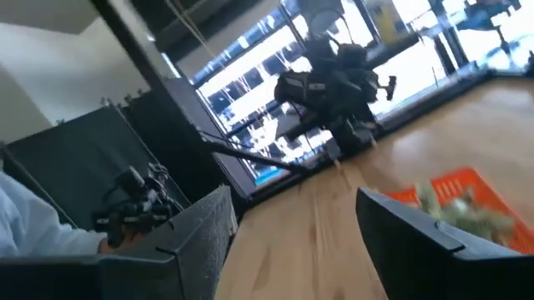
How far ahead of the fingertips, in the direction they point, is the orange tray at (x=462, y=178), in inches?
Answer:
About 8.0 in
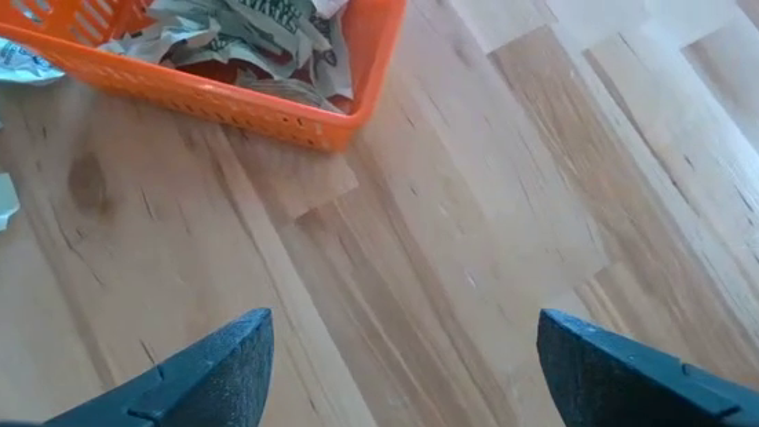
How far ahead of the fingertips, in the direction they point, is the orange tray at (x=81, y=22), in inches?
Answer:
About 5.2 in
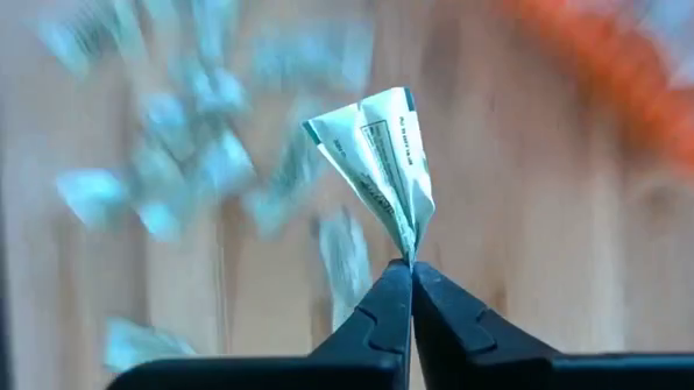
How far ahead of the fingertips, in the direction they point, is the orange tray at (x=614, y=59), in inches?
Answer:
About 2.5 in
